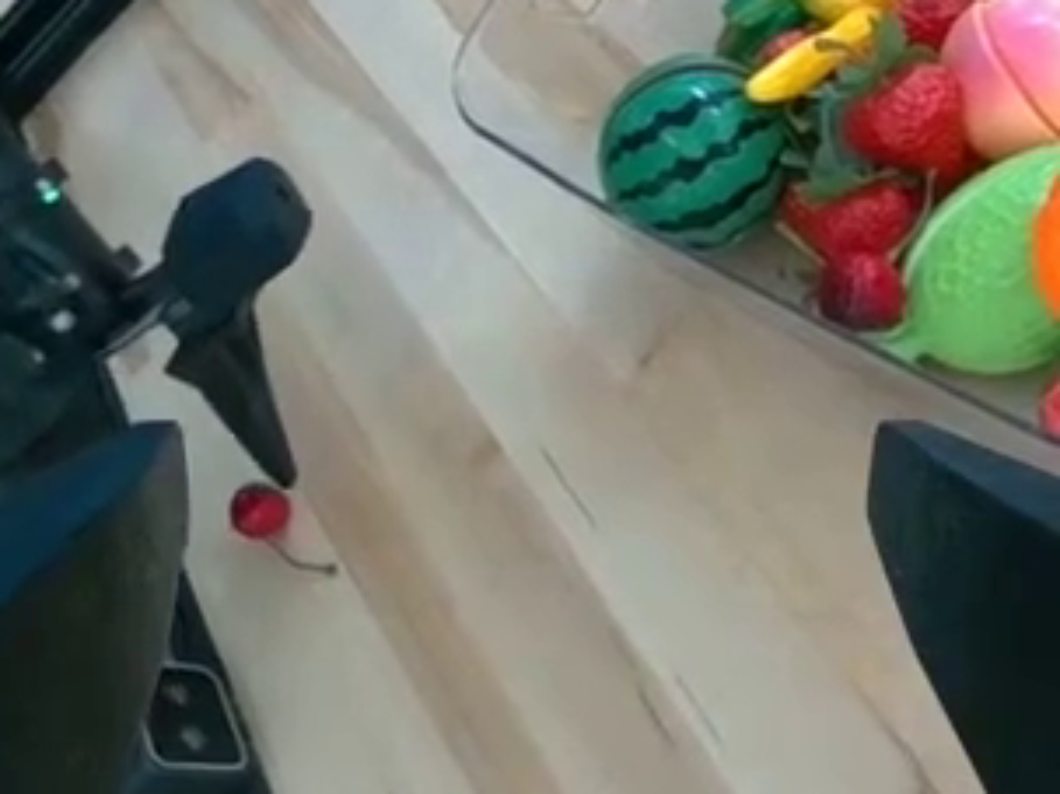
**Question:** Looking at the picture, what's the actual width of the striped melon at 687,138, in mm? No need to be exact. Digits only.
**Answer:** 59

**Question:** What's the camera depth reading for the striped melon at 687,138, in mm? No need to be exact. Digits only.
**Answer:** 351

